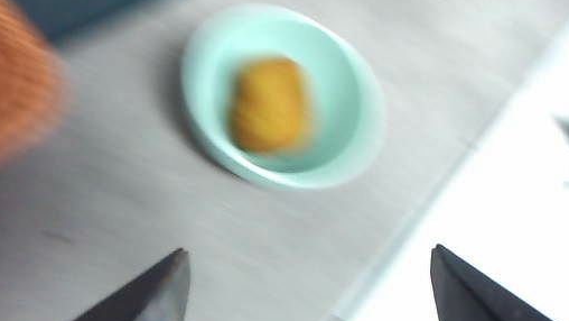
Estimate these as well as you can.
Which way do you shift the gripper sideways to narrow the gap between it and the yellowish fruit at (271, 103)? left
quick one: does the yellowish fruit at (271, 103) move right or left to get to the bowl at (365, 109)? right
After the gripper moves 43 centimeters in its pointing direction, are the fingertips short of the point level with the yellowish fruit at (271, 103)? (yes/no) no
